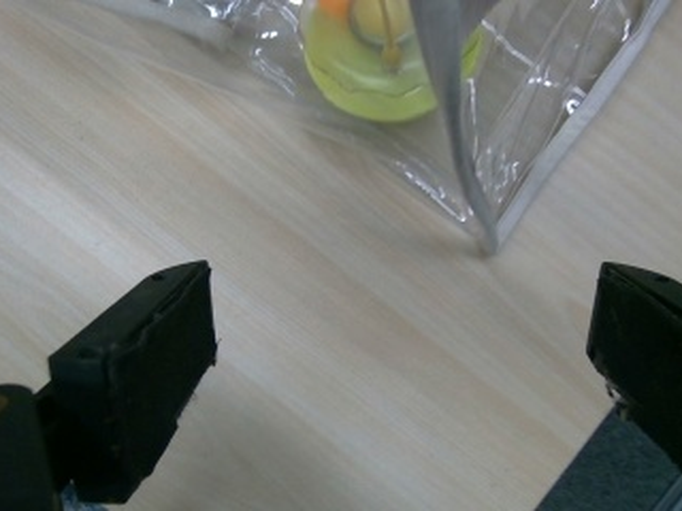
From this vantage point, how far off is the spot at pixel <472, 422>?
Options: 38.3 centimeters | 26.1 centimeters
26.1 centimeters
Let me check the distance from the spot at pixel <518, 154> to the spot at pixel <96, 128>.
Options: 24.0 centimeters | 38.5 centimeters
24.0 centimeters
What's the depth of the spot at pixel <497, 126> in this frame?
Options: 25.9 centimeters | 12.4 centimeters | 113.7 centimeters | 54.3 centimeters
25.9 centimeters
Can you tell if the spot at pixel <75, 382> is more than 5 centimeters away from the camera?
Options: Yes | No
Yes
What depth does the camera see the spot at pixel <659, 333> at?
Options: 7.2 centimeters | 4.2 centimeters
7.2 centimeters
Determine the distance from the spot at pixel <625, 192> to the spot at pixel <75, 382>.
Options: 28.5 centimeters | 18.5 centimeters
28.5 centimeters
